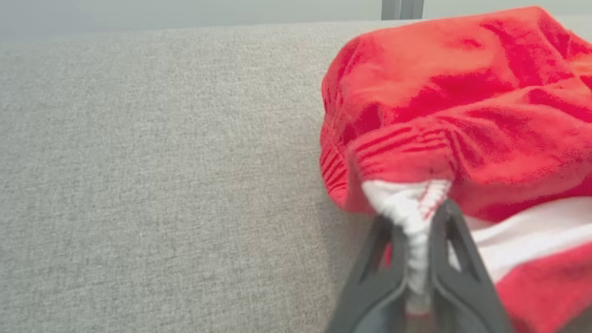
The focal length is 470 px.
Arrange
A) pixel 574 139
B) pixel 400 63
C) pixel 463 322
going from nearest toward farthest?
pixel 463 322
pixel 574 139
pixel 400 63

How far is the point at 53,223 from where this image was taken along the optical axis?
234mm

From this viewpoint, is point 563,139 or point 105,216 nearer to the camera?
point 563,139

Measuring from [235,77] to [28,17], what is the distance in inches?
19.29

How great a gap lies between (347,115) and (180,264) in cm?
9.6

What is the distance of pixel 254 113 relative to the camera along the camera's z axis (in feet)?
0.979

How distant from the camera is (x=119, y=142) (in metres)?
0.281

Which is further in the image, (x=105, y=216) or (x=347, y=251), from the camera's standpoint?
(x=105, y=216)

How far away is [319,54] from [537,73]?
20.2 centimetres

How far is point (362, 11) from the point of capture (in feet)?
2.476

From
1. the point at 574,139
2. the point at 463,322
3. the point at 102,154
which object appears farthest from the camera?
the point at 102,154

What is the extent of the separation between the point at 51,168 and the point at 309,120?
0.450 ft

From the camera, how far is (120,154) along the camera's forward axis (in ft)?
0.895

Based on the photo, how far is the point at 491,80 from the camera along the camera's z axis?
186 millimetres

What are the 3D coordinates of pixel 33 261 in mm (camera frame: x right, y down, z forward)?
(-108, 40, 218)

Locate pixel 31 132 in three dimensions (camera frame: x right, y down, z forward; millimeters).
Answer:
(-144, -19, 294)

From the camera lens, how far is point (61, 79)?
1.137ft

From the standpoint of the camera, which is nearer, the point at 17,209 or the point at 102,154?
the point at 17,209

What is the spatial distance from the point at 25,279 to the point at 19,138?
0.353 feet

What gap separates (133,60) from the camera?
372 millimetres

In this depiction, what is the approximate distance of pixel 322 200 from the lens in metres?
0.234

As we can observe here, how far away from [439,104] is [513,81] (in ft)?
0.135

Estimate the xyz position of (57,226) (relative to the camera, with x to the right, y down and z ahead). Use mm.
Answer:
(-105, 28, 233)
